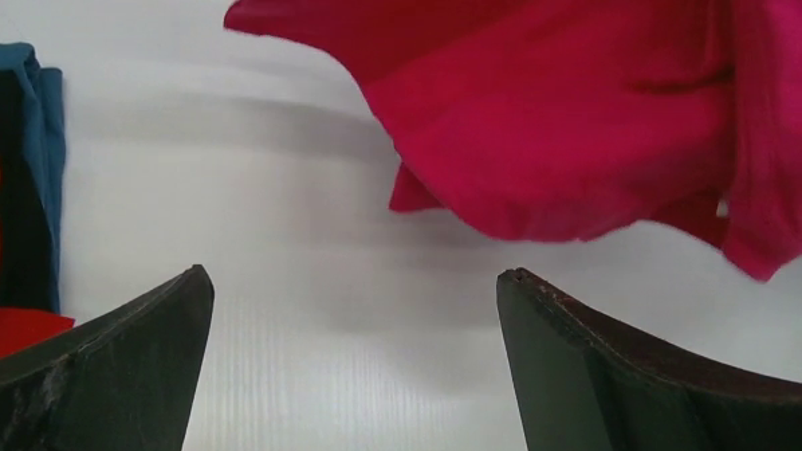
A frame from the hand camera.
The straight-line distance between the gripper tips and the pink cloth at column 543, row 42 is 0.171 meters.
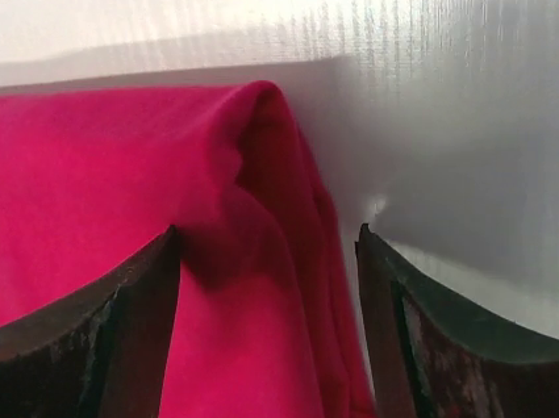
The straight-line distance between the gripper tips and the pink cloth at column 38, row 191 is 0.090 meters.
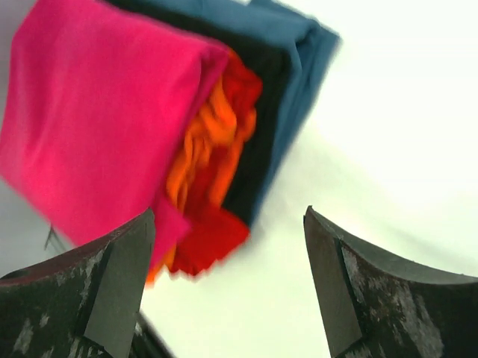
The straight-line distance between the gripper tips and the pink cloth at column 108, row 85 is 0.169 meters.
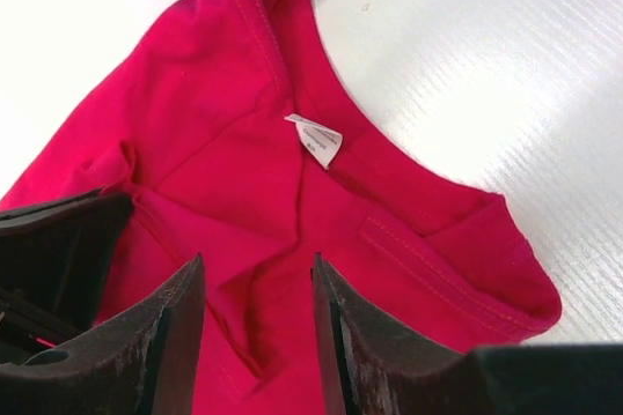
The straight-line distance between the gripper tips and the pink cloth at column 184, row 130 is 0.120 meters.
